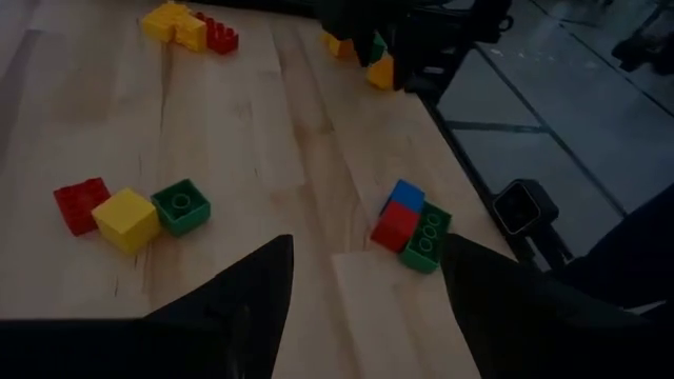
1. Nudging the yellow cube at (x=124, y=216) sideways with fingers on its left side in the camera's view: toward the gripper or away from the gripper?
Toward the gripper
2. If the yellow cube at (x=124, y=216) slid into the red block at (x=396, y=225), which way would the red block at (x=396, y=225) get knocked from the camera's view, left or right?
Right
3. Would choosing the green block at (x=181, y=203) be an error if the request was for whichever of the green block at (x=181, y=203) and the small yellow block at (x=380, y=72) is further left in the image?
No
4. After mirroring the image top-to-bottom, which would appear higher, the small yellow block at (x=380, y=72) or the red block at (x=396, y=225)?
The red block
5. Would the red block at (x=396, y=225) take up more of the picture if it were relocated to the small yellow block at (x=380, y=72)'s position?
No
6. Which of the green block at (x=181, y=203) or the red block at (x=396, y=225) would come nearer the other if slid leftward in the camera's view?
The red block
